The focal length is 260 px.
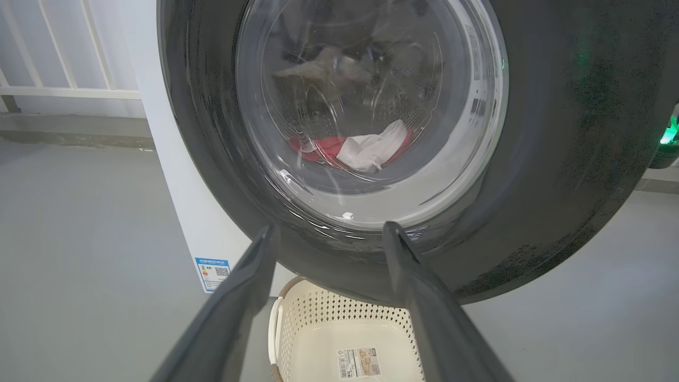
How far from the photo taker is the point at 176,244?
27.81 inches

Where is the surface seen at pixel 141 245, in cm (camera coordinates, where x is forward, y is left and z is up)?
(69.9, 54.1, -16.3)

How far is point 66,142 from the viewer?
111.5cm

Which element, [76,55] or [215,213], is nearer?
[215,213]

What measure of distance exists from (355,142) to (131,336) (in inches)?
22.75

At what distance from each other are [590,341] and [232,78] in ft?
2.859

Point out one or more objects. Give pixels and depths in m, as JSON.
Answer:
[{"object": "clothes", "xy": [361, 151], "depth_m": 0.463}, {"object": "blue label", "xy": [213, 273], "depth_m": 0.532}]

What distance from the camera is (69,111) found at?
117.5cm

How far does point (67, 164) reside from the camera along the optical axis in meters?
1.036

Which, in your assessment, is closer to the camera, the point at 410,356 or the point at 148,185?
the point at 410,356

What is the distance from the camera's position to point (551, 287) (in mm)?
659

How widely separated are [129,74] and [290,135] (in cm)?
104.7

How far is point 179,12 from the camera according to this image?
0.269 meters

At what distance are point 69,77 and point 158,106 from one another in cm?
117.0

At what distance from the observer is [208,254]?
50.1 cm

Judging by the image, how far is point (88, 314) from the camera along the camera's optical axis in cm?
52.1

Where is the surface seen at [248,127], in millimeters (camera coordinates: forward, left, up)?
(377, 131, 87)
